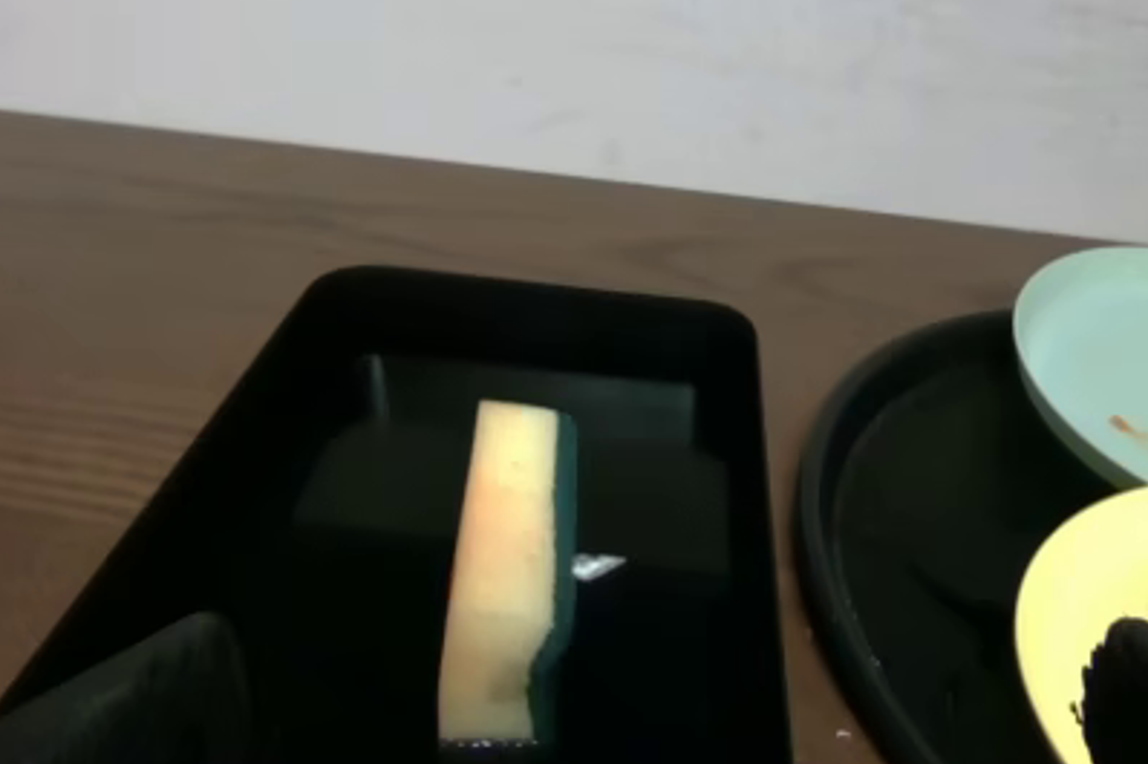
**Need the farther of the tray at (938, 482) and the sponge from the camera. Reply in plain English.**
Comparing how far the tray at (938, 482) and the sponge are from the camera, the farther is the tray.

**how big is the sponge lengthwise
Answer in inches. Reply in plain English.**
The estimate for the length of the sponge is 3.9 in.

**What's the sponge's width? Answer in inches. Reply in plain English.**
The sponge measures 1.3 in across.

